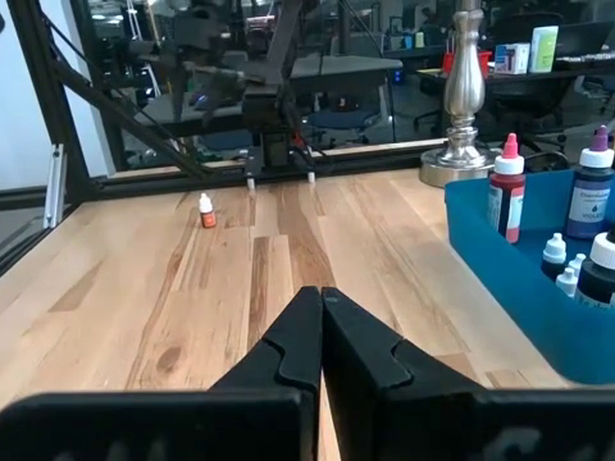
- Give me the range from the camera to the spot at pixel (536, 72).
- Roughly 2598 mm
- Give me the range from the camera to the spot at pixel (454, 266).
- Roughly 446 mm
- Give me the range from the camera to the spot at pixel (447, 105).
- Roughly 648 mm
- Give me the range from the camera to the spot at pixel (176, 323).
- Roughly 387 mm
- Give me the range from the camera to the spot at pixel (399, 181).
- Roughly 706 mm
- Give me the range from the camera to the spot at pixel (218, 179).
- Roughly 742 mm
